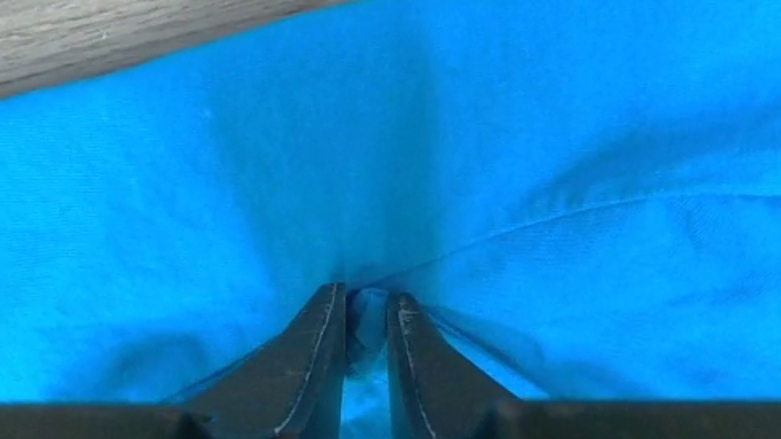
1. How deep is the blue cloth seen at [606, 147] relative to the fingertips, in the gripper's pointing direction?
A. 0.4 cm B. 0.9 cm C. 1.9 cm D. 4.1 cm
C.
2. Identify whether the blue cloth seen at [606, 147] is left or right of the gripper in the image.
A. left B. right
B.
